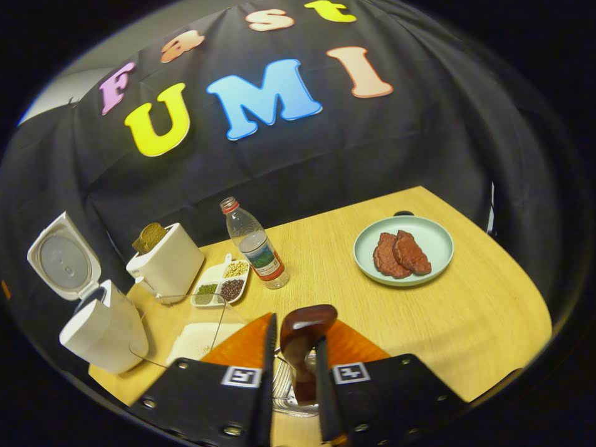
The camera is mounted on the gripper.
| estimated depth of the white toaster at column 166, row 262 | 45 cm |
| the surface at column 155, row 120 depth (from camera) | 57 cm |
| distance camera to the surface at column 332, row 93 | 55 cm |
